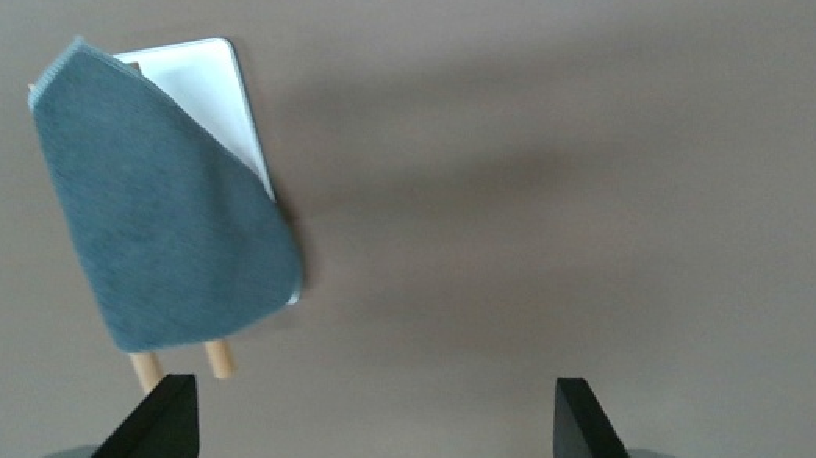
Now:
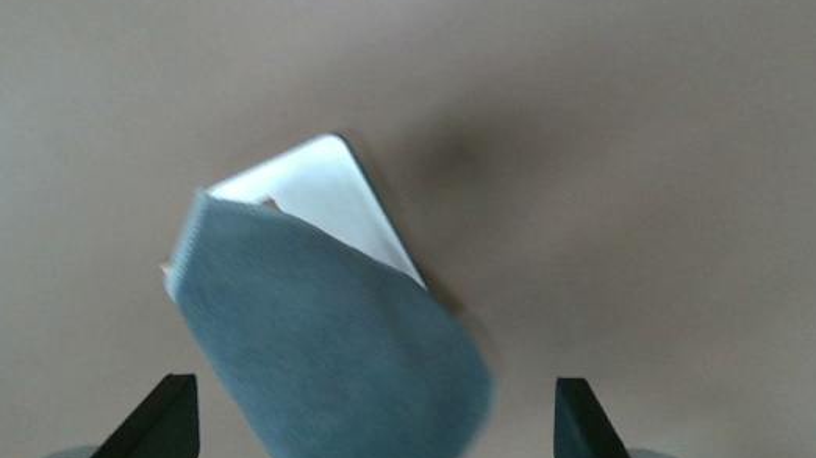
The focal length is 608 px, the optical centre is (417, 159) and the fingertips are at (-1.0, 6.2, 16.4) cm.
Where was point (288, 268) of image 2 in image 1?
[132, 119]
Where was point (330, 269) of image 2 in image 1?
[171, 134]
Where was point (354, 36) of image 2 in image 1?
out of view
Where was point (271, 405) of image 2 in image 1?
[89, 222]
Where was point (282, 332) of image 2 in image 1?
[114, 167]
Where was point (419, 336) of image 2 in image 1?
[239, 216]
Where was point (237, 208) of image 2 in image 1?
[102, 57]
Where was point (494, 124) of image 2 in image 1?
[359, 68]
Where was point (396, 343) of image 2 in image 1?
[213, 212]
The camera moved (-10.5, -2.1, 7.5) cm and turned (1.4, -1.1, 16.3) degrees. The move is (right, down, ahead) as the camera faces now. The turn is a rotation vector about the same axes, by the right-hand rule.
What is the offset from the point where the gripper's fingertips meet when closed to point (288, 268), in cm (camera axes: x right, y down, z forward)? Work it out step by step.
Match in image 1: (132, 119)
Lens distortion: small
Corrected for the turn = (132, 119) rotated by (-1.4, 1.1, -16.3) degrees = (148, 213)
Shift in x = 148 - 288 = -140 px
Pixels from centre = 148 - 417 = -269 px
Depth = (focal length · move right - pixels from centre · move ahead) / shift = (608 · (-10.5) - (-269) · 7.5) / (-140) = (-6384 - (-2017.5)) / (-140) = -4366.5 / (-140) = 31.2 cm
Right of the camera = (x - centre x) · depth / focal length = (288 - 417) · 31.2 / 608 = -6.6 cm
Down from the camera = (y - centre y) · depth / focal length = (268 - 159) · 31.2 / 608 = 5.6 cm
From the fingertips = (right, down, depth) - fingertips = (-6.6, 5.6, 31.2) - (-1.0, 6.2, 16.4) = (-5.6, -0.6, 14.8) cm
Between the fingers? no
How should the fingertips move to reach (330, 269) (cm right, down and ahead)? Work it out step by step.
Match in image 1: (171, 134)
Lens distortion: small
Corrected for the turn = (171, 134) rotated by (-1.4, 1.1, -16.3) degrees = (189, 217)
Shift in x = 189 - 330 = -141 px
Pixels from centre = 189 - 417 = -228 px
Depth = (focal length · move right - pixels from centre · move ahead) / shift = (608 · (-10.5) - (-228) · 7.5) / (-141) = (-6384 - (-1710)) / (-141) = -4674 / (-141) = 33.1 cm
Right of the camera = (x - centre x) · depth / focal length = (330 - 417) · 33.1 / 608 = -4.7 cm
Down from the camera = (y - centre y) · depth / focal length = (269 - 159) · 33.1 / 608 = 6.0 cm
From the fingertips = (right, down, depth) - fingertips = (-4.7, 6.0, 33.1) - (-1.0, 6.2, 16.4) = (-3.7, -0.2, 16.7) cm
Between the fingers? no
